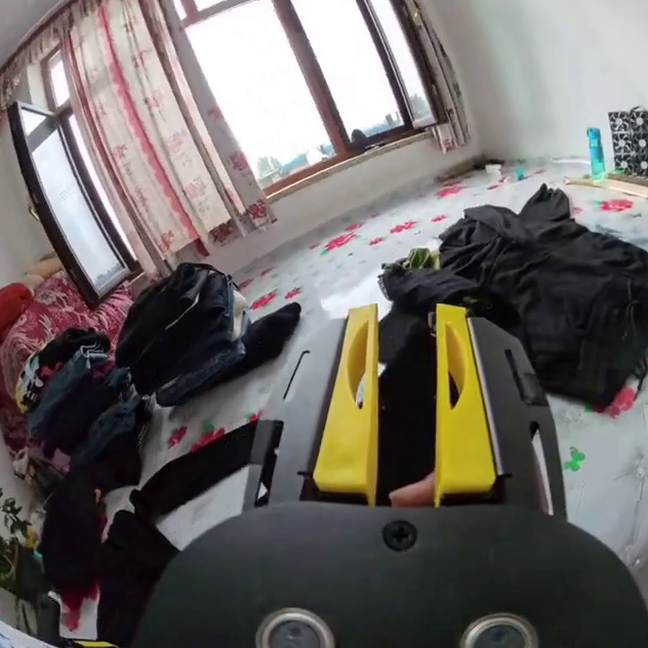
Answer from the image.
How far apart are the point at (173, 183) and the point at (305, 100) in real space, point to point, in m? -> 1.198 metres
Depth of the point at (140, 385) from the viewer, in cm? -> 87.5 centimetres
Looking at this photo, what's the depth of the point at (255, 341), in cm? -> 98.0 centimetres
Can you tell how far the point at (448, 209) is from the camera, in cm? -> 145.7 centimetres
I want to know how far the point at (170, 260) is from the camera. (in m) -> 1.971 metres
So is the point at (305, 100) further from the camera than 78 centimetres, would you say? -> yes
